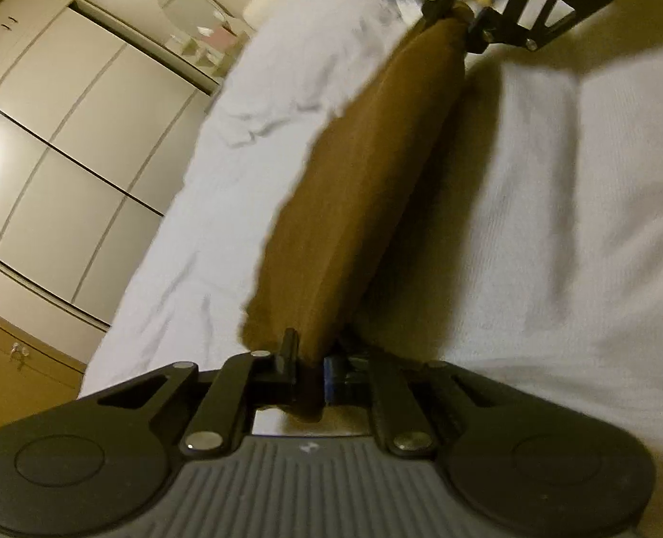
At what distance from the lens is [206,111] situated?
2.048 m

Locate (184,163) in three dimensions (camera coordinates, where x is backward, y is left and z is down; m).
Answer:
(-2.031, 0.935, -0.670)

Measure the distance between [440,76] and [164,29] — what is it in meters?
2.397

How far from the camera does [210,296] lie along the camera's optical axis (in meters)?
0.440

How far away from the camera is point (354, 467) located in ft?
0.181

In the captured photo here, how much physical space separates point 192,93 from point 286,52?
5.991 ft

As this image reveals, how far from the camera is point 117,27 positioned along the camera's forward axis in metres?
1.648

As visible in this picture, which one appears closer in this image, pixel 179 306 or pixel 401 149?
pixel 401 149

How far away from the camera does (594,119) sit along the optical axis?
4.53 inches

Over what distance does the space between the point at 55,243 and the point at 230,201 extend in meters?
1.789

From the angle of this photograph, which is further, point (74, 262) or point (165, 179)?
point (165, 179)

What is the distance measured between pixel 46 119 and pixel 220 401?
239.6 cm

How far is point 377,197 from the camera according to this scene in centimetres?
15.3

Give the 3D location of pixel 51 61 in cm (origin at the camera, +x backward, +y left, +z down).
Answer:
(-141.0, 178.5, -132.2)

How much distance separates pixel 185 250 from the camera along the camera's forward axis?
634mm

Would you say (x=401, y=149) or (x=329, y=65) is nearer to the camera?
(x=401, y=149)

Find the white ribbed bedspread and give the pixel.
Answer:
(553, 216)

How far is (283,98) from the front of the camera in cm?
55.8
